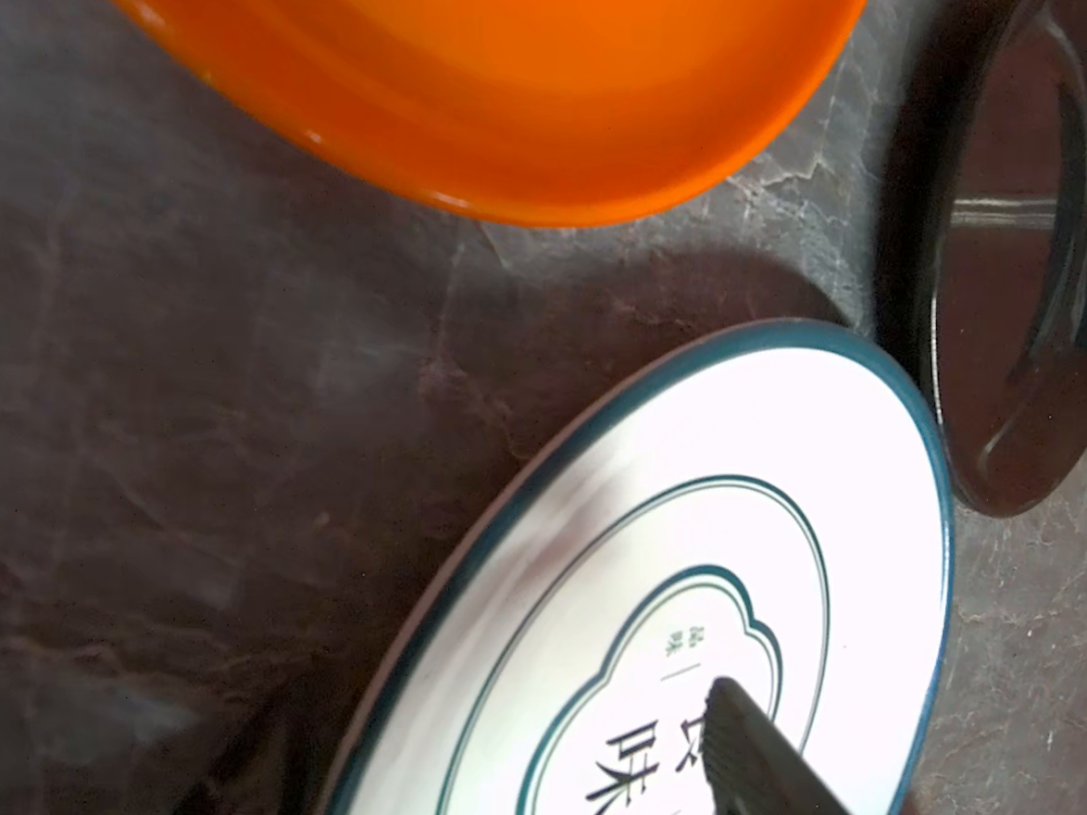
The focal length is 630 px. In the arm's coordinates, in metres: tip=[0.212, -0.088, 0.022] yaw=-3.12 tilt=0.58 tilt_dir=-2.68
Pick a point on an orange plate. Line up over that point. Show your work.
Orange plate: at (534, 11)
Where the gripper would land: (474, 686)
Error right in the image: about 0.014 m
Error up in the image: about 0.097 m
Image right, in the arm's axes = (cos(yaw), sin(yaw)) = (cos(-3.12), sin(-3.12)) = (-1.000, -0.022)
Image up, in the arm's axes = (-sin(yaw), cos(yaw)) = (0.022, -1.000)
Move = error right * image right + error up * image up = 0.014 * (-1.000, -0.022) + 0.097 * (0.022, -1.000) = (-0.012, -0.097) m
New position = tip + move = (0.212, -0.088) + (-0.012, -0.097) = (0.200, -0.185) m
Distance to move = sqrt((-0.012)^2 + (-0.097)^2) = 0.098 m
Lined up to begin with (within 0.02 m)? 0.098 >= 0.02, so no
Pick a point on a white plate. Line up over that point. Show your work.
White plate: at (719, 532)
Where the gripper would land: (474, 686)
Error right in the image: about 0.057 m
Error up in the image: about 0.010 m
Image right, in the arm's axes = (cos(yaw), sin(yaw)) = (cos(-3.12), sin(-3.12)) = (-1.000, -0.022)
Image up, in the arm's axes = (-sin(yaw), cos(yaw)) = (0.022, -1.000)
Move = error right * image right + error up * image up = 0.057 * (-1.000, -0.022) + 0.010 * (0.022, -1.000) = (-0.057, -0.011) m
New position = tip + move = (0.212, -0.088) + (-0.057, -0.011) = (0.155, -0.099) m
Distance to move = sqrt((-0.057)^2 + (-0.011)^2) = 0.058 m
Lined up to begin with (within 0.02 m)? 0.058 >= 0.02, so no
